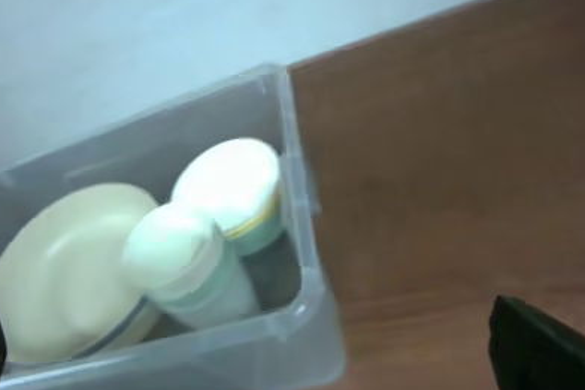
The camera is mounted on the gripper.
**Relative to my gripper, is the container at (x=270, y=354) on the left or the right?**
Right

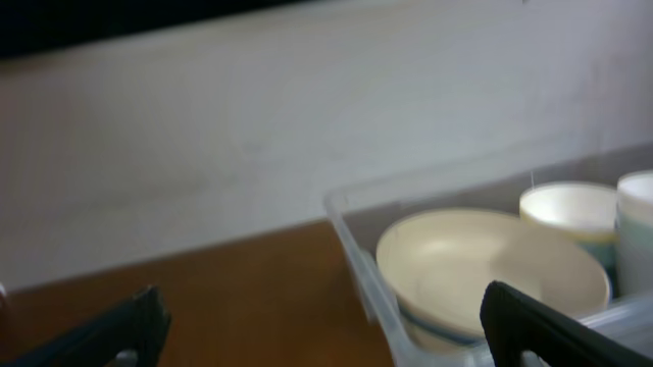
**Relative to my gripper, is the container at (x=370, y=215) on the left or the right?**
Right

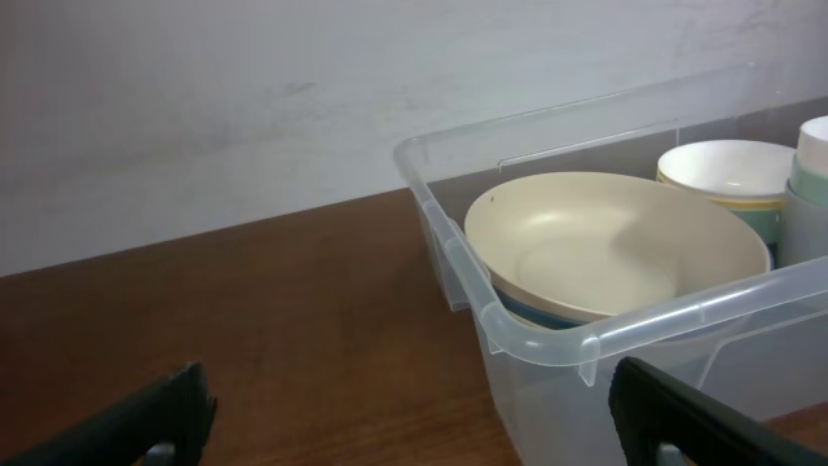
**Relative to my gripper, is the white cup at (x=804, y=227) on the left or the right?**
Right

